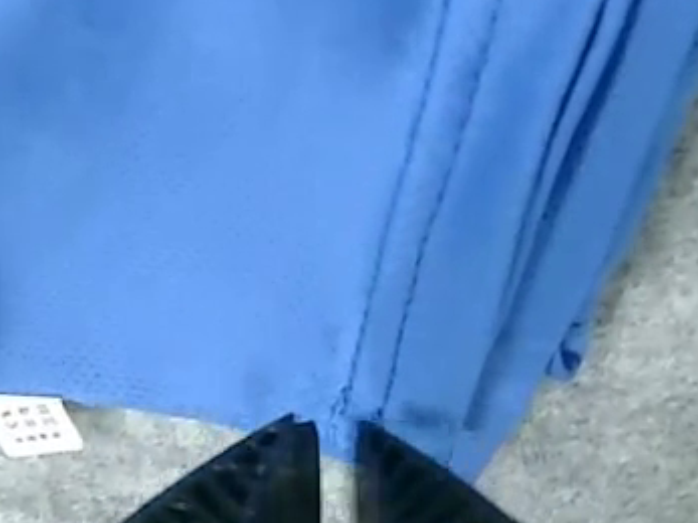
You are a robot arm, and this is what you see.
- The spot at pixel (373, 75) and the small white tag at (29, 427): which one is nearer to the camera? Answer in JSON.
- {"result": "spot at pixel (373, 75)"}
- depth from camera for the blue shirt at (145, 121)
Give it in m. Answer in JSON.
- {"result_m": 0.137}
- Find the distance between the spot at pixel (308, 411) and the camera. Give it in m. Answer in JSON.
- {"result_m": 0.151}
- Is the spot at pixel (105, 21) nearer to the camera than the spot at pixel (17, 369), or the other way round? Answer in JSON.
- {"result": "spot at pixel (105, 21)"}
